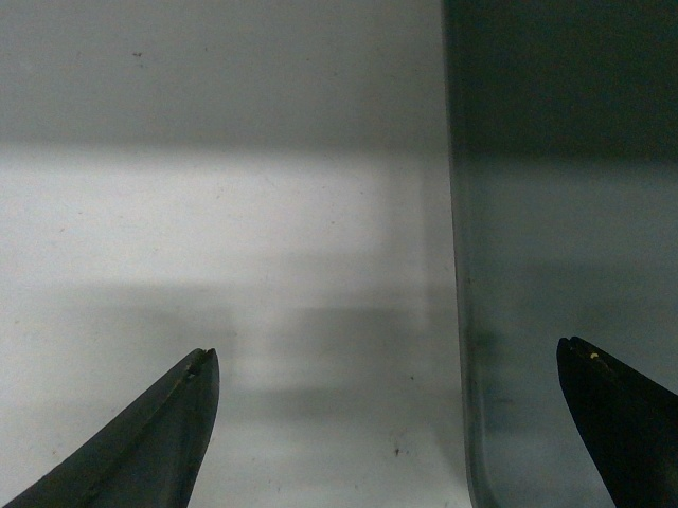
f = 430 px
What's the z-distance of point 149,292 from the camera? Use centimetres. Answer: 11.7
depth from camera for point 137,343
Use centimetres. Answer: 11.4
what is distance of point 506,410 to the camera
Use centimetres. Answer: 11.1
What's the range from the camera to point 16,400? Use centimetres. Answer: 10.9
